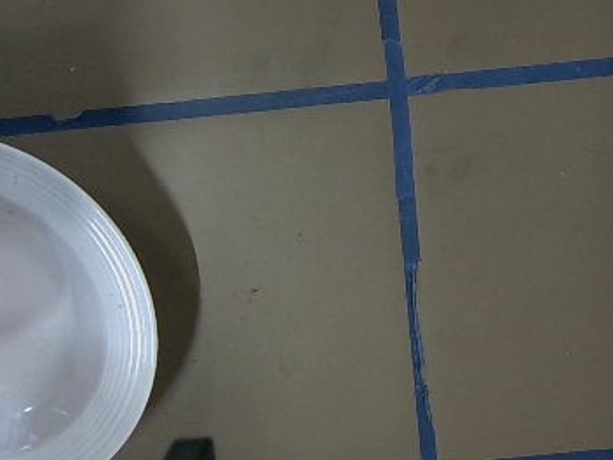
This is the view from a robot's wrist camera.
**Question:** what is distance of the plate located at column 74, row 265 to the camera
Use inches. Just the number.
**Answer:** 18.6

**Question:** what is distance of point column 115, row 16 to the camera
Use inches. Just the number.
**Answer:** 17.5

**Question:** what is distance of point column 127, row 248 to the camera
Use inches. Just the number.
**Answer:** 17.8

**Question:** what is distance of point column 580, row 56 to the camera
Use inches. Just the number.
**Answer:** 16.7

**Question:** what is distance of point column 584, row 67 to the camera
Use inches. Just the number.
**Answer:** 16.7

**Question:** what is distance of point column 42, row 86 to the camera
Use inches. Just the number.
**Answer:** 18.1

